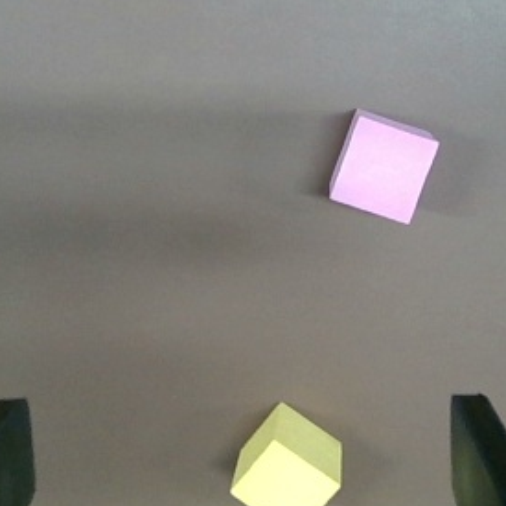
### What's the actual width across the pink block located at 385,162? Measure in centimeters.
~6.0 cm

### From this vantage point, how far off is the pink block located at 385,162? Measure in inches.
~19.4 in

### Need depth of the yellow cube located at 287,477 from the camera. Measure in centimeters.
~53.9 cm

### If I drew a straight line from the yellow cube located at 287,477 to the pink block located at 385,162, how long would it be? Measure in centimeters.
~25.4 cm

